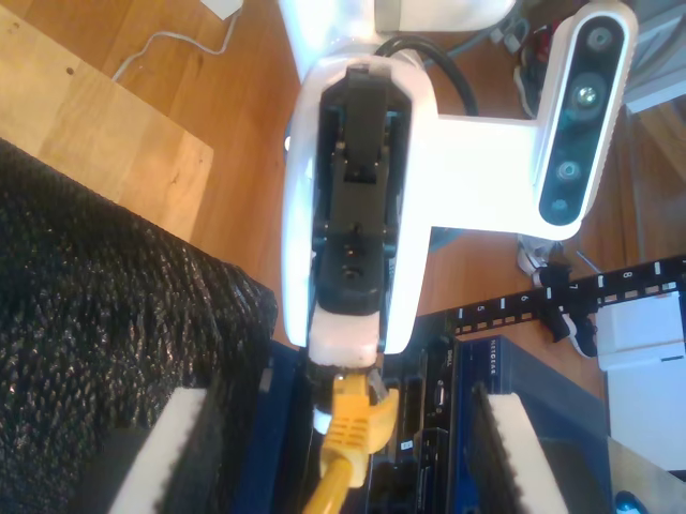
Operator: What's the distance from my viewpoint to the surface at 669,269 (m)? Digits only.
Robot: 0.496
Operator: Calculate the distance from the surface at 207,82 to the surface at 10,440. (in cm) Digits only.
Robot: 154.2
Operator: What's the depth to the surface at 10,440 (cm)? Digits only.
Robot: 45.9
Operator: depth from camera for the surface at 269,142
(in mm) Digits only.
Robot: 2008
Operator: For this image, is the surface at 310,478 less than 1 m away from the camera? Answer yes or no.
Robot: Yes.
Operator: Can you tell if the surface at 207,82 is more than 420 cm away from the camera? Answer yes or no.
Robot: No.
